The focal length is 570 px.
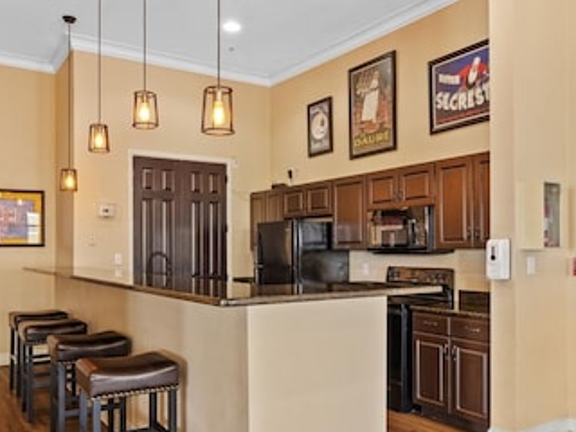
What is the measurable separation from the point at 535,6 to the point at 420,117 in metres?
1.46

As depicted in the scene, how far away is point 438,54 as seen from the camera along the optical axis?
4.94m

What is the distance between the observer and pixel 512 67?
12.0 ft

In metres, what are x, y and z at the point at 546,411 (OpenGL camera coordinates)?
(1.70, -1.29, -3.68)

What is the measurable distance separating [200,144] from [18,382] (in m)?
3.17

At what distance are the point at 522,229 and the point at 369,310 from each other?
4.48 ft

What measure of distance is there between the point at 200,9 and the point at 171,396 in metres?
3.62

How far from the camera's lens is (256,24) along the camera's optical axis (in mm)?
5499

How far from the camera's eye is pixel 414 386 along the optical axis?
4.32 metres

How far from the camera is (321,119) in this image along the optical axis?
6307 mm

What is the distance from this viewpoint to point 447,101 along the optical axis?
4836 millimetres

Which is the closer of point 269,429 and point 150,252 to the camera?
point 269,429

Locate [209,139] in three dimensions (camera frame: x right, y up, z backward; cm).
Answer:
(-91, 88, -665)

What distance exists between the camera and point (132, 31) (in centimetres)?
563

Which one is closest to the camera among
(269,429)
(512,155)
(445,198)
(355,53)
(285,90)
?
(269,429)

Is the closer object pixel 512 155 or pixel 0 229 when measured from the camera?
pixel 512 155

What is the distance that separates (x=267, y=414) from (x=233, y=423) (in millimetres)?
172

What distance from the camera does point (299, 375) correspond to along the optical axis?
2509 mm

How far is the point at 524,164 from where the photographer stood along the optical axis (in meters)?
3.62

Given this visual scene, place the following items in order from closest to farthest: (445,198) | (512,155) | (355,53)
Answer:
1. (512,155)
2. (445,198)
3. (355,53)

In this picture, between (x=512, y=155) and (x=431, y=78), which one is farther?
(x=431, y=78)

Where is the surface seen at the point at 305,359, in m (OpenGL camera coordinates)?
(0.08, -0.65, -2.53)

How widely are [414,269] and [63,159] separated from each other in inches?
148
